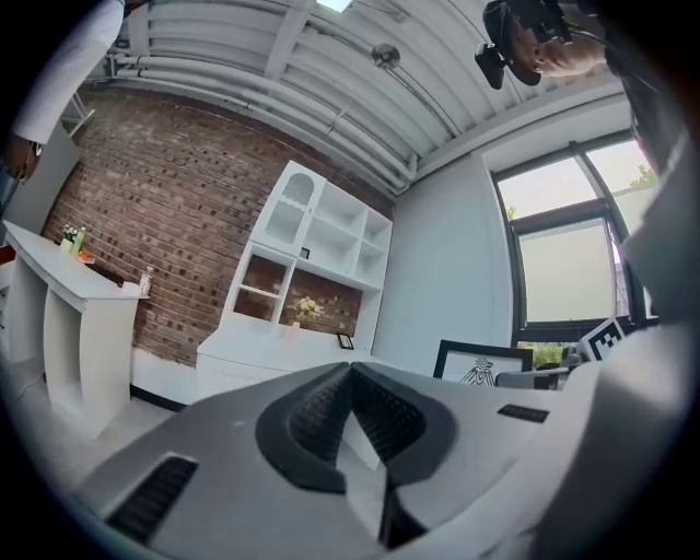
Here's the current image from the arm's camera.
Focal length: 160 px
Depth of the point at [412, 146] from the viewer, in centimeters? 148.3 centimeters
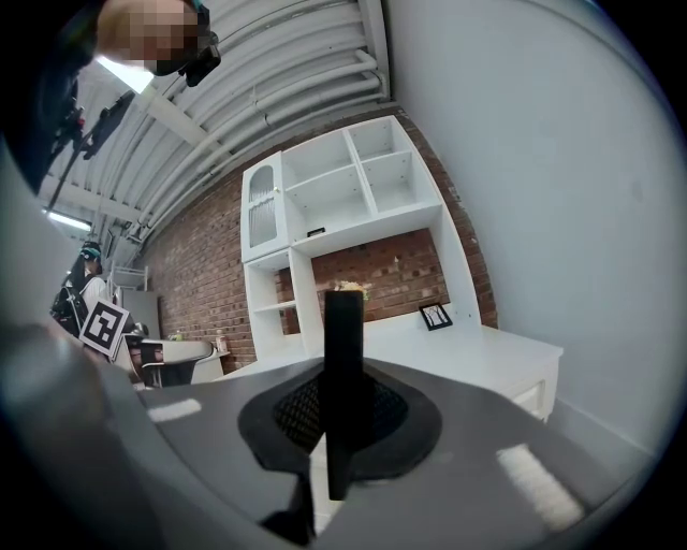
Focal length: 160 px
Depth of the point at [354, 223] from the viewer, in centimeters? 64.7 centimeters
